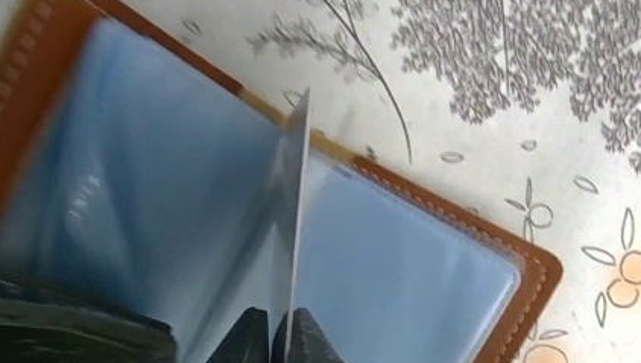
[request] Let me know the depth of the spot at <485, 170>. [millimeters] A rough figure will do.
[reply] 182
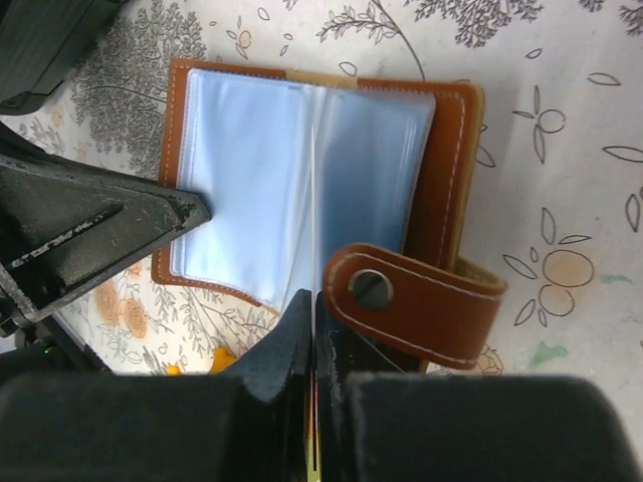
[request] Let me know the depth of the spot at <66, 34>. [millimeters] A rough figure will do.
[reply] 247
